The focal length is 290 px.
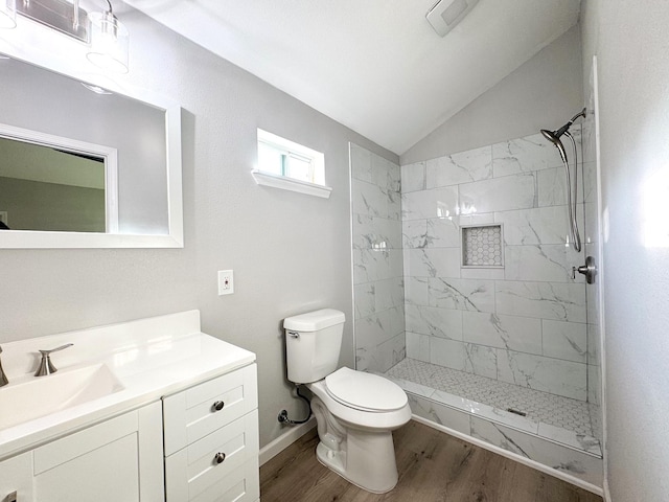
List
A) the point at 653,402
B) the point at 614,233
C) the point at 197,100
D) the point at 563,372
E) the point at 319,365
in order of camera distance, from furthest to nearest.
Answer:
the point at 563,372 > the point at 319,365 > the point at 197,100 > the point at 614,233 > the point at 653,402

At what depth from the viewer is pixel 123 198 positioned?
1.18 m

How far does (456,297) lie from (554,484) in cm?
136

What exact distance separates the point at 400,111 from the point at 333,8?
104cm

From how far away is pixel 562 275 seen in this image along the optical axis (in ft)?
6.91

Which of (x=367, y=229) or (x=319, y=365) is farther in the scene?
(x=367, y=229)

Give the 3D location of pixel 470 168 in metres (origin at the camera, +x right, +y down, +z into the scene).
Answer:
(1.18, -0.71, 2.47)

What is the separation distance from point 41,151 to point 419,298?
272 centimetres

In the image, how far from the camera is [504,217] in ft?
7.63

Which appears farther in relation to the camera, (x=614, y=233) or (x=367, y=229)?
(x=367, y=229)

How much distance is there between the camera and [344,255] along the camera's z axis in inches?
87.7

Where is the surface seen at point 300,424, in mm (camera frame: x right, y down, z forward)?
(-220, 1121, 1856)

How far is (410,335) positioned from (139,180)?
2.56 m

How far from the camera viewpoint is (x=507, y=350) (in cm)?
233

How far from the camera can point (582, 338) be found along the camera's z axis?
205 centimetres

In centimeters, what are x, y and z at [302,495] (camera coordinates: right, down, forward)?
(-16, 123, 144)

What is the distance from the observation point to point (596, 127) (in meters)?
1.25

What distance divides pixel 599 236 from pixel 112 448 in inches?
77.4

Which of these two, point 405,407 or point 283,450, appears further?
point 283,450

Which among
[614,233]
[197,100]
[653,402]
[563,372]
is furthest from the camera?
[563,372]

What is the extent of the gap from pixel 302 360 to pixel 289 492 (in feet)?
2.06

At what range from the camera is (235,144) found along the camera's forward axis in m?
1.56

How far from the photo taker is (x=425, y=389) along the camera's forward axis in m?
2.14
